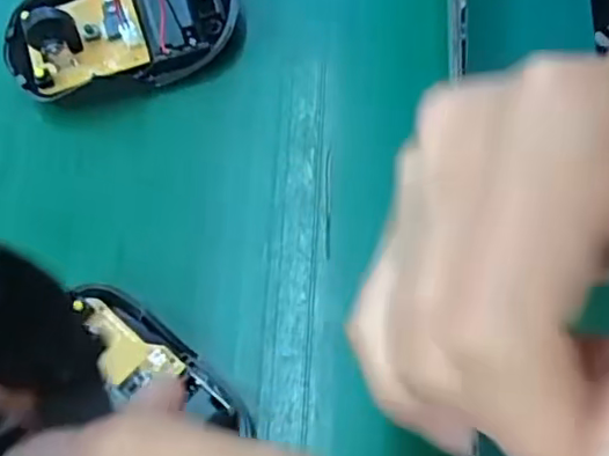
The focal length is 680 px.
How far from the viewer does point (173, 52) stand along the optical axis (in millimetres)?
285

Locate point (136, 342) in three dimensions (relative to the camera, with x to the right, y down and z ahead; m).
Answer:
(-0.059, 0.041, 0.238)

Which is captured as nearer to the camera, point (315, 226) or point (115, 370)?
point (115, 370)

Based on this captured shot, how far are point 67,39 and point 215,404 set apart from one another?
0.16m

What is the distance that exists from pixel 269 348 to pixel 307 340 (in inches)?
0.55

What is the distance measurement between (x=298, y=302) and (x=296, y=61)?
0.11m

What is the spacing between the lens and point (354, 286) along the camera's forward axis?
9.84 inches

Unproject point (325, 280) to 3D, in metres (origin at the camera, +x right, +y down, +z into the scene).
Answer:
(0.008, 0.020, 0.249)

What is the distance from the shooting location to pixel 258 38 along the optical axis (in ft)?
0.99

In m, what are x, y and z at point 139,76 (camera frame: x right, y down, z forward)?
(-0.067, -0.060, 0.290)

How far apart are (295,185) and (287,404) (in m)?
0.09

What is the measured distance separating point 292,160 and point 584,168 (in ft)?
0.56

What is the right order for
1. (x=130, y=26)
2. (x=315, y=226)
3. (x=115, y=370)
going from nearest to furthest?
(x=115, y=370), (x=315, y=226), (x=130, y=26)

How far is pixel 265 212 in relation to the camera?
265 mm

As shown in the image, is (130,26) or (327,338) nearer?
(327,338)

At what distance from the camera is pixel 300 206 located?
264mm

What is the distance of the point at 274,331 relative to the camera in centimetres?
24.4

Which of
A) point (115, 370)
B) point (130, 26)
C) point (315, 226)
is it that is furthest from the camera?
point (130, 26)

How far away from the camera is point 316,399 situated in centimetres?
23.2

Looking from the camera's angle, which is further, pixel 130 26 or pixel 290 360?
pixel 130 26

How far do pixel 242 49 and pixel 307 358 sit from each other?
13.7 centimetres

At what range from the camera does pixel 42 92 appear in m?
0.29

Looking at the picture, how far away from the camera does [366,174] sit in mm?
281
